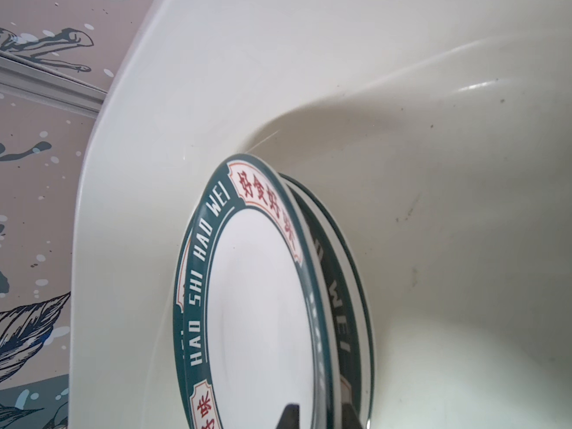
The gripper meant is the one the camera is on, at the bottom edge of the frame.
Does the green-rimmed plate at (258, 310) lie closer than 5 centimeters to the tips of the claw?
No
